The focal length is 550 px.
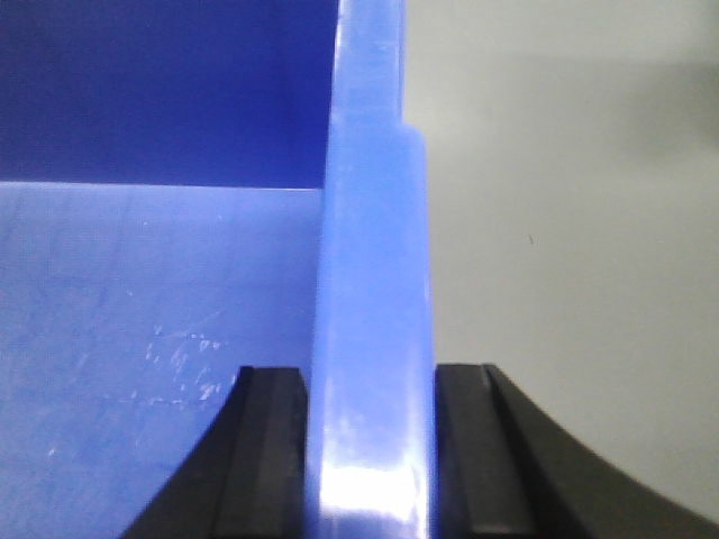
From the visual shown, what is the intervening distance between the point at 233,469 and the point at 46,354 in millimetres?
241

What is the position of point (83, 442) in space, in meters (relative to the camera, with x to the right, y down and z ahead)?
(-0.129, 0.090, 0.262)

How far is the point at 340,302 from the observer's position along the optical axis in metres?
0.100

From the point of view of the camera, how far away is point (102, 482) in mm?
253

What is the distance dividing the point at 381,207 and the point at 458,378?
0.036 metres

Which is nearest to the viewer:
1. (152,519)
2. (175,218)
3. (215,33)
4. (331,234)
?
(152,519)

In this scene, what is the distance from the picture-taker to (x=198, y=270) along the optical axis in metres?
0.298

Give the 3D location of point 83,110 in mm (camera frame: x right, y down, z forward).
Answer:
(-130, -67, 265)

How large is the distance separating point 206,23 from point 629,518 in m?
0.217

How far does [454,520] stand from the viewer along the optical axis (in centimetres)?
8.0

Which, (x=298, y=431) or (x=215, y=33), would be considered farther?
(x=215, y=33)

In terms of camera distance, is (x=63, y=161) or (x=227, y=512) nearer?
(x=227, y=512)

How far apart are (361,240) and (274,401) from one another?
3.3cm

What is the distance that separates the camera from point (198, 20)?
22.0cm

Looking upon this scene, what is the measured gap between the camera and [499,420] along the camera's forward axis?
0.312ft

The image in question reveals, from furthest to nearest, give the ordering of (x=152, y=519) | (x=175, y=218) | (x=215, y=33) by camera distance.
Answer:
(x=175, y=218) → (x=215, y=33) → (x=152, y=519)

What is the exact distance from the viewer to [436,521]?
0.292ft

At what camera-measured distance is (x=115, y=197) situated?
321mm

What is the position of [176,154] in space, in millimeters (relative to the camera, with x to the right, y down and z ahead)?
(-93, -50, 286)

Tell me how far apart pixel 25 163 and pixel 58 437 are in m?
0.146

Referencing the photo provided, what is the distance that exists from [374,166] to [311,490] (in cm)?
6.1

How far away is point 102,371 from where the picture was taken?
0.903 ft
